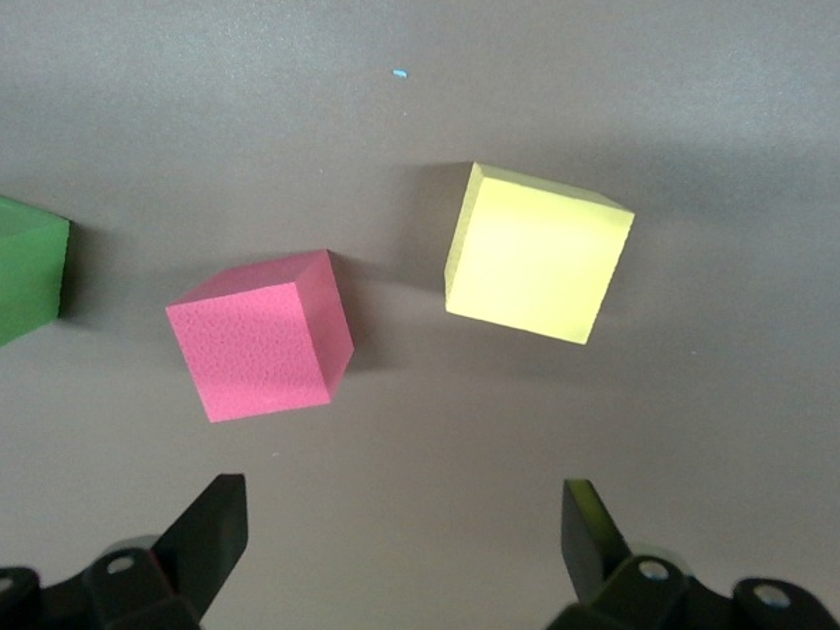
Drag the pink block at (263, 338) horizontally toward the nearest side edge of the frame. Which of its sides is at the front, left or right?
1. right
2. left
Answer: 2
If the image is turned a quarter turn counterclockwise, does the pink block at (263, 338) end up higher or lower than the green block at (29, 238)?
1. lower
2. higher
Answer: 2
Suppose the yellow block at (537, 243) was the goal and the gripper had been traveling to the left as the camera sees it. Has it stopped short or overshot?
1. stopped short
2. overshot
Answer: 2
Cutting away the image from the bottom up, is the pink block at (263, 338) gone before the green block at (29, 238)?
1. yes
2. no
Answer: 1
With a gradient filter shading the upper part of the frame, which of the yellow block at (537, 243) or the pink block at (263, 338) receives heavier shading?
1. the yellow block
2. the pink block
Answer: 1
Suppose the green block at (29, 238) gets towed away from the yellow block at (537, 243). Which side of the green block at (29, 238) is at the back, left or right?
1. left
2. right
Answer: 2
